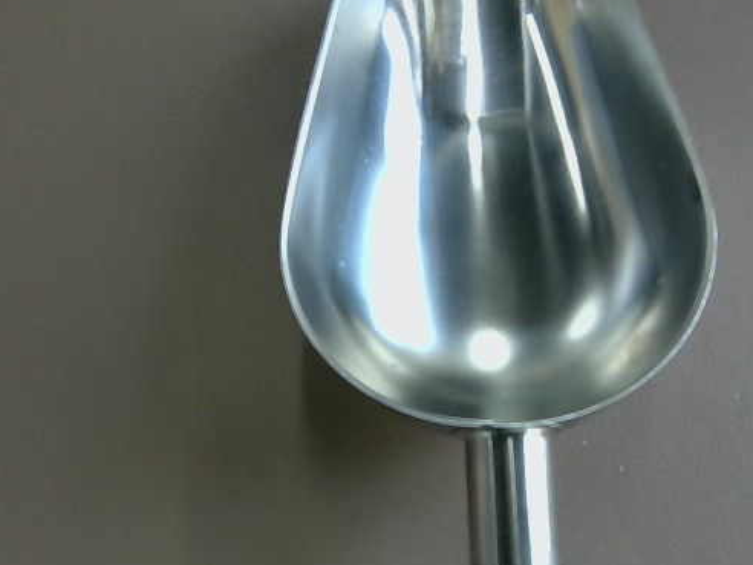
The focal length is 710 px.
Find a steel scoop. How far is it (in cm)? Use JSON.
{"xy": [499, 241], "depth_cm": 16.8}
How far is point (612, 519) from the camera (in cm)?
18.9
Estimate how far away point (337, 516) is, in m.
0.192
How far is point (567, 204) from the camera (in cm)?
16.9
